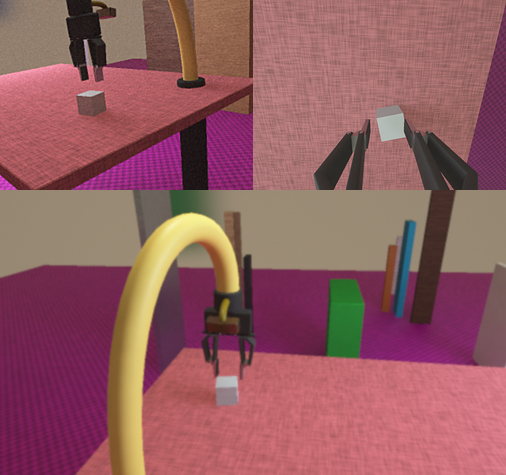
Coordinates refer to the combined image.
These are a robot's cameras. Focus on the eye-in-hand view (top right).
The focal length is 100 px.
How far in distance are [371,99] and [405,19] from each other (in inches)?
7.11

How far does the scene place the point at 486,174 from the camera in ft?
3.865

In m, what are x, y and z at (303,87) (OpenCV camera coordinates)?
(-0.169, -0.017, 0.231)

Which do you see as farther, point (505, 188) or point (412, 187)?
point (505, 188)

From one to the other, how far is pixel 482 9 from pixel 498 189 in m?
2.053

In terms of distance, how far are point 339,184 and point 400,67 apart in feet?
1.173

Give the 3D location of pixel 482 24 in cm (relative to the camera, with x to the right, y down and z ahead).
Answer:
(21.2, -14.5, 21.3)

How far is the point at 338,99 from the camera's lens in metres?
0.239

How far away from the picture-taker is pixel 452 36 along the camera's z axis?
0.217 meters

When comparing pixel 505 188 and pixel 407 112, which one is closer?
pixel 407 112

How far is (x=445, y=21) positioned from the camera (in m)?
0.210

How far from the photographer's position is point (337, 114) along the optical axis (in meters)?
0.247

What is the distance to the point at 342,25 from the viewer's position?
0.678 ft

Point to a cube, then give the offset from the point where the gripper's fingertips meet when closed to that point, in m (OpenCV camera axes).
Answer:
[390,123], offset (0.009, 0.004, 0.030)

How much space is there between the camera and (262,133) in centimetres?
25.2

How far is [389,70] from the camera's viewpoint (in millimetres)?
228

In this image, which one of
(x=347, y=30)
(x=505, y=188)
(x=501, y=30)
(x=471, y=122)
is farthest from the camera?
(x=505, y=188)

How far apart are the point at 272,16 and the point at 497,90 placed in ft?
4.997
